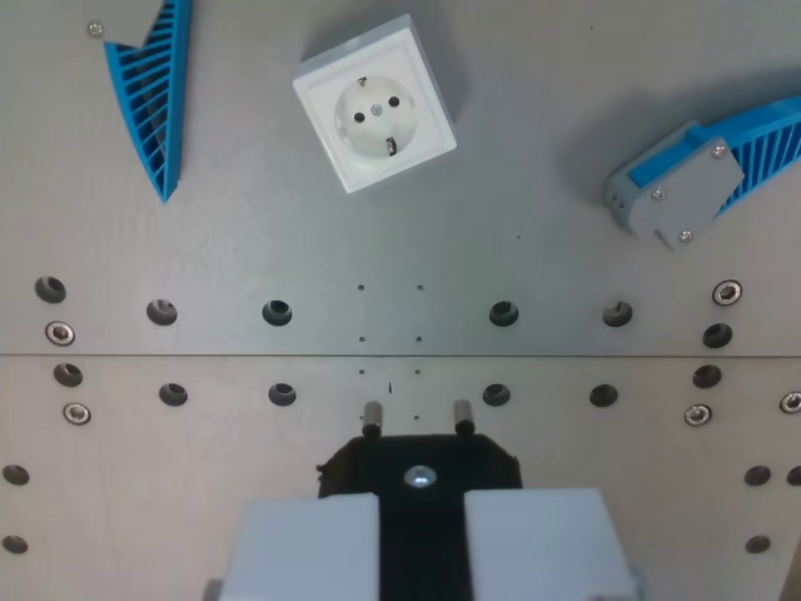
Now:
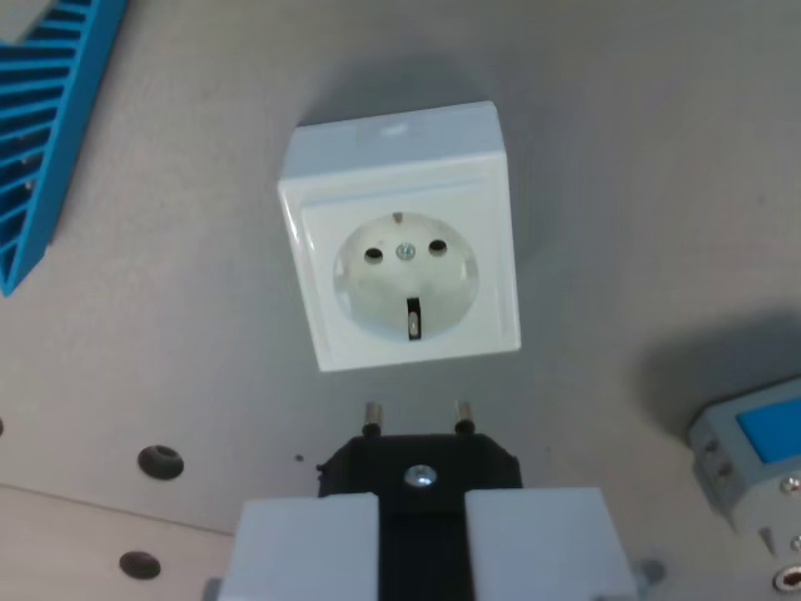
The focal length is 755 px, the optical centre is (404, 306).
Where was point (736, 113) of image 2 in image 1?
out of view
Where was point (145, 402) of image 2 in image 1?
[257, 271]
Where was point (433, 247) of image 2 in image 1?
[392, 103]
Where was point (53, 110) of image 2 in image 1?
[167, 83]
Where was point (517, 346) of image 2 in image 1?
[455, 146]
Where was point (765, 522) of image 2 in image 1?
[654, 226]
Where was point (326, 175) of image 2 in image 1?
[316, 69]
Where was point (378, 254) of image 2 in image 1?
[362, 117]
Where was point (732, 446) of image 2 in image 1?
[624, 188]
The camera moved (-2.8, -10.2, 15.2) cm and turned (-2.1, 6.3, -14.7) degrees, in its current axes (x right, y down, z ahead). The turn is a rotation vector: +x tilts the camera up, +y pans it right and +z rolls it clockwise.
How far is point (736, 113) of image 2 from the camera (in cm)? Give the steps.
Match in image 1: out of view, so can't triangulate
Depth by eye ≈ 23.9 cm
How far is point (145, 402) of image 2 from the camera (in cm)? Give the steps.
Match in image 1: (257, 271)
Lens distortion: small
With the camera's turn undone = (257, 271) rotated by (2.1, -6.3, 14.7) degrees = (187, 194)
Parallax in y = 194 - 402 = -208 px
Pixels from centre = 194 - 306 = -112 px
Depth = (focal length · move down - pixels from centre · move ahead) / parallax = (755 · (-10.2) - (-112) · 15.2) / (-208) = (-7701 - (-1702.4)) / (-208) = -5998.6 / (-208) = 28.8 cm
